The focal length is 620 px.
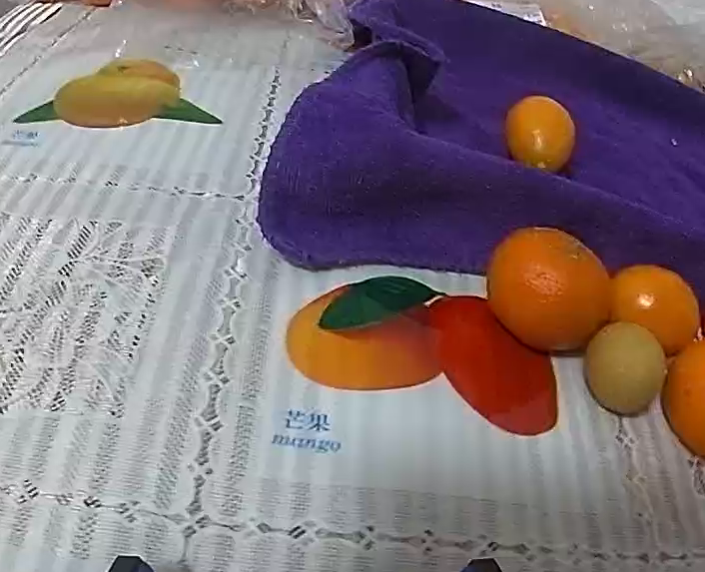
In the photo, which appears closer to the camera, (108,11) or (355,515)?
(355,515)

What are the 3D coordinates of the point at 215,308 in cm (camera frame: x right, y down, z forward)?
(-3.9, 0.6, 17.1)

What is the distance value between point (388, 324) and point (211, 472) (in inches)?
2.79

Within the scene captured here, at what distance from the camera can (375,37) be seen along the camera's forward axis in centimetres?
26.5

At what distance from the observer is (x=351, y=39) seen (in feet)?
1.089

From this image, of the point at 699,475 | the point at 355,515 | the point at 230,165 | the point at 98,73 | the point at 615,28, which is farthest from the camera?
the point at 615,28

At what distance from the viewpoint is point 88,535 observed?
0.379 ft

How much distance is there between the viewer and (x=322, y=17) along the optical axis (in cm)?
33.2

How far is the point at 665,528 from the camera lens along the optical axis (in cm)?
14.9

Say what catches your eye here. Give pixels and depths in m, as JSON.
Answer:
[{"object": "fruit-print tablecloth", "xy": [77, 340], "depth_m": 0.153}]

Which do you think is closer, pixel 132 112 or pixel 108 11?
pixel 132 112

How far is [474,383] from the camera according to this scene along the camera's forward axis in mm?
171

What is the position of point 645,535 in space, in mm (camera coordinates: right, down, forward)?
(83, 65, 146)

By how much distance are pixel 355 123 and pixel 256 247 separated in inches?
1.99

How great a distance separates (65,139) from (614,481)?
229mm

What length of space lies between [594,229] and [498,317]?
0.050m

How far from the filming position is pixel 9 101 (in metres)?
0.239

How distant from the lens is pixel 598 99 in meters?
0.359
